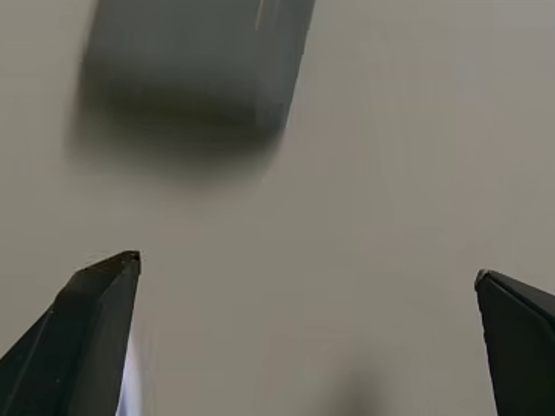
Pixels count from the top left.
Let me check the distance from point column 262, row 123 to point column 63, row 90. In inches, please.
2.4 inches.
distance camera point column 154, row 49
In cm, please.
16.3 centimetres.
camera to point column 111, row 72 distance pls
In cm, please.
16.8 centimetres.
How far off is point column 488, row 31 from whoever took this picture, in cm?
17.5 centimetres.
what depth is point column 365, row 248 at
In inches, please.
6.4 inches.
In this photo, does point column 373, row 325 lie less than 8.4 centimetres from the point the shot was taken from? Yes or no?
No.
